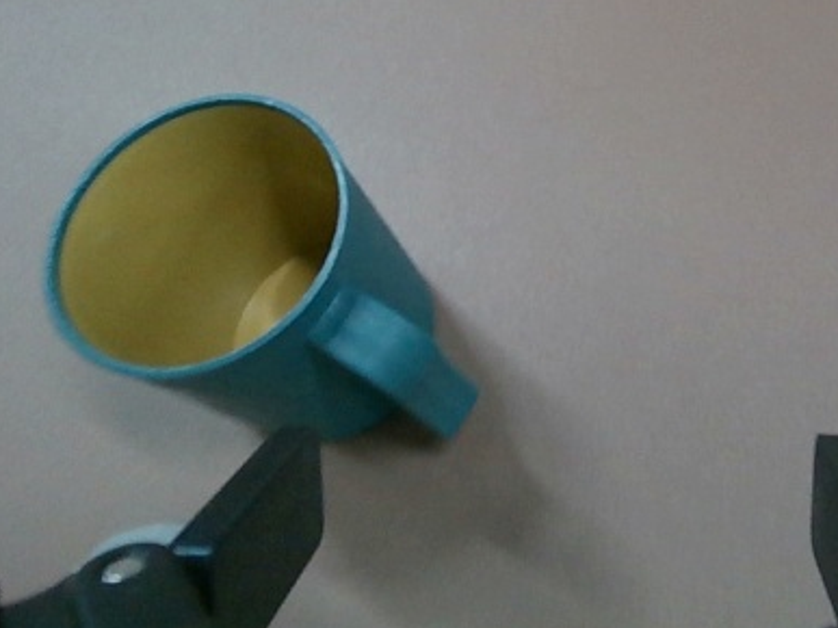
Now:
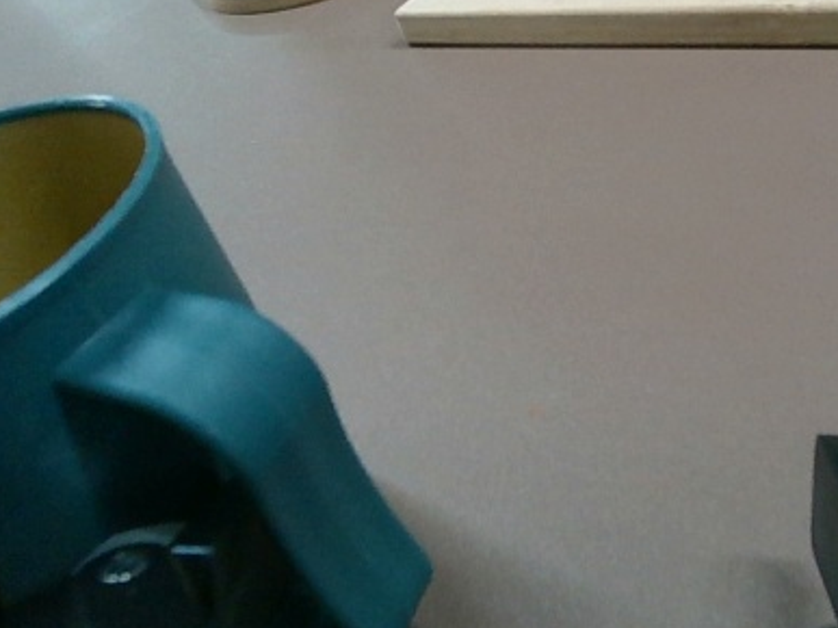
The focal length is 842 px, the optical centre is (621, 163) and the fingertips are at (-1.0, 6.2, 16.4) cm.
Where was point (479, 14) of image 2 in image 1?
out of view
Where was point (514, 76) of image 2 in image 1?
out of view
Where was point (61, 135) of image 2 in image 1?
[268, 129]
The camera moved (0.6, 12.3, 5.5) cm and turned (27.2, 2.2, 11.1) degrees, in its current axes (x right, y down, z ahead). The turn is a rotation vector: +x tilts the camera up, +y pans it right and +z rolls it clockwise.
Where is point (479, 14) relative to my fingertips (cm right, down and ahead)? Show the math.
Same point in image 1: out of view, so can't triangulate
Depth by eye ~ 36.9 cm
Right of the camera = (x - centre x) * depth / focal length = (479 - 621) * 36.9 / 842 = -6.2 cm
Down from the camera = (y - centre y) * depth / focal length = (14 - 163) * 36.9 / 842 = -6.5 cm
From the fingertips = (right, down, depth) - fingertips = (-6.2, -6.5, 36.9) - (-1.0, 6.2, 16.4) = (-5.2, -12.7, 20.5) cm
Between the fingers? no
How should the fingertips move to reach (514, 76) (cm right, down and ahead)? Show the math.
Same point in image 1: out of view, so can't triangulate
Depth by eye ~ 34.7 cm
Right of the camera = (x - centre x) * depth / focal length = (514 - 621) * 34.7 / 842 = -4.4 cm
Down from the camera = (y - centre y) * depth / focal length = (76 - 163) * 34.7 / 842 = -3.6 cm
From the fingertips = (right, down, depth) - fingertips = (-4.4, -3.6, 34.7) - (-1.0, 6.2, 16.4) = (-3.4, -9.8, 18.3) cm
Between the fingers? no
